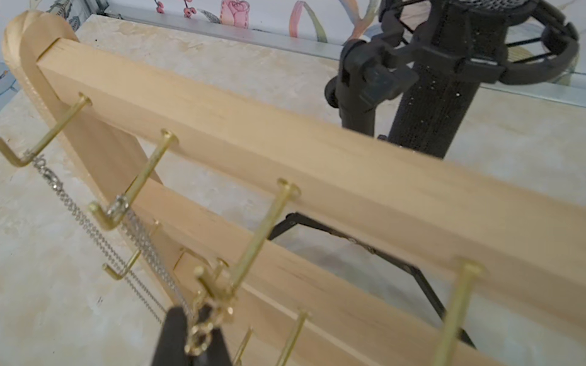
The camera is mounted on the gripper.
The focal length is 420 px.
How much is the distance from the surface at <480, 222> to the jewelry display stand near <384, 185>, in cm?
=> I get 1.8 cm.
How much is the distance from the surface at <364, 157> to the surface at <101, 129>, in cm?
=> I get 11.8 cm.
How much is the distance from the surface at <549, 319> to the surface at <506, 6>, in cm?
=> I get 19.2 cm.
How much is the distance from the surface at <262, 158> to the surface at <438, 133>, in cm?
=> I get 23.3 cm.
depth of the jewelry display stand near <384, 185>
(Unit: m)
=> It's roughly 0.100 m from the lens.
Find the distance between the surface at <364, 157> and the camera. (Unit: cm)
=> It's roughly 10.3 cm from the lens.
